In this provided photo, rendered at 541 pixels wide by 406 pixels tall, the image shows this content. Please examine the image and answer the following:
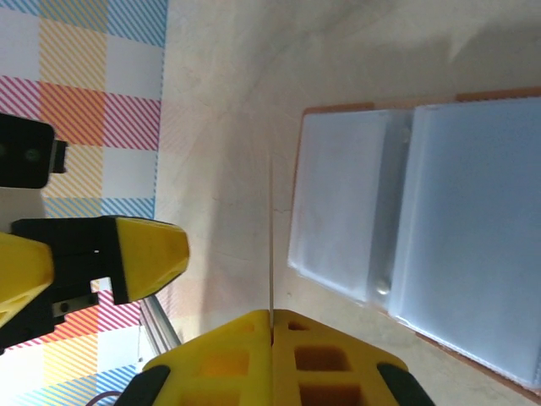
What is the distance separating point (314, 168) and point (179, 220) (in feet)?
0.931

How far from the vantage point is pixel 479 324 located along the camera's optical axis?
12.2cm

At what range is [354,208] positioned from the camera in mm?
169

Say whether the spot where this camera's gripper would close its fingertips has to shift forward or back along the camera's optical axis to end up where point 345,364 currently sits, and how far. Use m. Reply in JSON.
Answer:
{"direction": "back", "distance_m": 0.026}

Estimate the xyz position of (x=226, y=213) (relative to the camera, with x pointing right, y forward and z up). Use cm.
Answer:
(-3.8, 31.9, -0.9)

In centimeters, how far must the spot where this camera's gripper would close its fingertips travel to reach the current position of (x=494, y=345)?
8.5

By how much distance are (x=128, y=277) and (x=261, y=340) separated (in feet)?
0.564

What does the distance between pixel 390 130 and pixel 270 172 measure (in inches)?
4.51

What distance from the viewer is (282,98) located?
0.791 feet

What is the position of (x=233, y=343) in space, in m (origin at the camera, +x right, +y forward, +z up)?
(-0.007, 0.072, -0.030)

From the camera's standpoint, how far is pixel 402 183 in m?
0.150

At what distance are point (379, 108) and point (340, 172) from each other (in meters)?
0.038

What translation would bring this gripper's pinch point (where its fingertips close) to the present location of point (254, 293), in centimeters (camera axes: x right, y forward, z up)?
(-1.1, 18.1, -3.8)

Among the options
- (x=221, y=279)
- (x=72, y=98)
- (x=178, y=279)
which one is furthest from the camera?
(x=72, y=98)

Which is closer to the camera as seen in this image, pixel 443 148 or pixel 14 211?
pixel 443 148

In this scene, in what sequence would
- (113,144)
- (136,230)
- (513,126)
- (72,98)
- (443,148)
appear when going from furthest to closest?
(113,144), (72,98), (136,230), (443,148), (513,126)

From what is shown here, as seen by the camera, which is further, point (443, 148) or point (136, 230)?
point (136, 230)

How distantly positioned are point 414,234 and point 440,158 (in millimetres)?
34

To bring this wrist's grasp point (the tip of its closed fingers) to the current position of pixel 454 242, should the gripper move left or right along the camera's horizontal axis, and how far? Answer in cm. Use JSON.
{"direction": "right", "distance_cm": 7.2}

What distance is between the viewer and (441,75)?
5.60 inches

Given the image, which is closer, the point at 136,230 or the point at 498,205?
the point at 498,205

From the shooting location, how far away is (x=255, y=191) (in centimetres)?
27.4

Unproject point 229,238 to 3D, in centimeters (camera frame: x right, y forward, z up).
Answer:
(-3.5, 31.3, -3.3)

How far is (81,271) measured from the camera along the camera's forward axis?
21.8 cm

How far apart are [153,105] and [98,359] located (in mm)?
483

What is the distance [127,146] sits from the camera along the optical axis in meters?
0.560

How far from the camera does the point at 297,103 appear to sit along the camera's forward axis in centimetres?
22.7
